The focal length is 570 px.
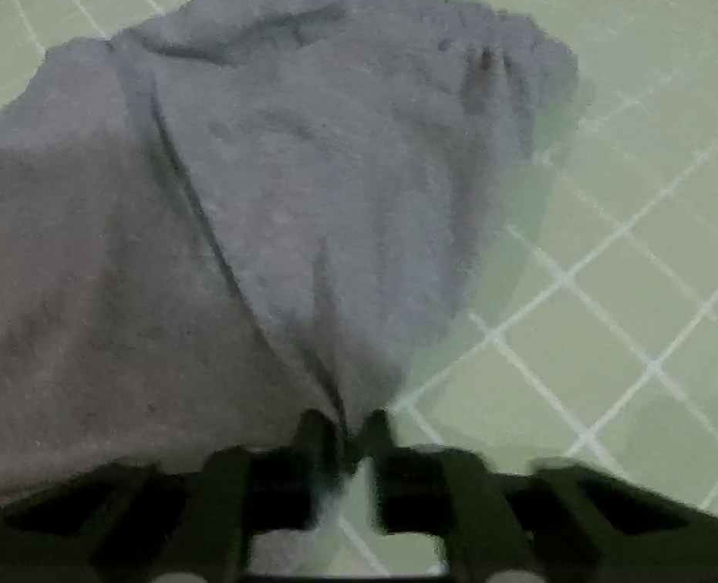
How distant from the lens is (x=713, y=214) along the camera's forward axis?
0.211 m

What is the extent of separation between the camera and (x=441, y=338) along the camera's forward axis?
167mm

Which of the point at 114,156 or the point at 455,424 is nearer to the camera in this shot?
the point at 455,424

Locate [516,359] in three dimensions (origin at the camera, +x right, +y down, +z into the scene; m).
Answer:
(0.049, 0.021, 0.175)

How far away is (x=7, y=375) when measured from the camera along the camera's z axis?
0.156 meters

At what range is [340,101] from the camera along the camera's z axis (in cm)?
20.6

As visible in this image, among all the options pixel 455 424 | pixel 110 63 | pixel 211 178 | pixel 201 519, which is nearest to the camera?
pixel 201 519

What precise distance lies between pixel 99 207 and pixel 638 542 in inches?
7.33

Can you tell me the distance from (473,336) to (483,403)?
21 millimetres

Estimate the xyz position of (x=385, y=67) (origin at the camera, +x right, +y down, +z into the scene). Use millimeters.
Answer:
(11, -88, 216)

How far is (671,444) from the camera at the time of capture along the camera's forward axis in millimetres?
158

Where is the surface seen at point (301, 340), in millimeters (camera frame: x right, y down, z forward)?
(-15, 13, 155)

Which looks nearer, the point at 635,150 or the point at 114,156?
the point at 114,156

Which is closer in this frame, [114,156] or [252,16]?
[114,156]

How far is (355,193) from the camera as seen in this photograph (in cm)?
18.2

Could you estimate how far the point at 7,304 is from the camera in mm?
168

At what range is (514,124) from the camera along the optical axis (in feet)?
0.668

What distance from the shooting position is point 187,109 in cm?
20.5

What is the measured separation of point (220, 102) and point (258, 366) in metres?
0.110

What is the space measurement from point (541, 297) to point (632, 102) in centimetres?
13.4

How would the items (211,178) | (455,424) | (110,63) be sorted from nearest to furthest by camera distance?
(455,424), (211,178), (110,63)

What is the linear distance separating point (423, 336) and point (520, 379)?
3.6 cm

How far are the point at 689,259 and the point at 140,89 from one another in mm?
229
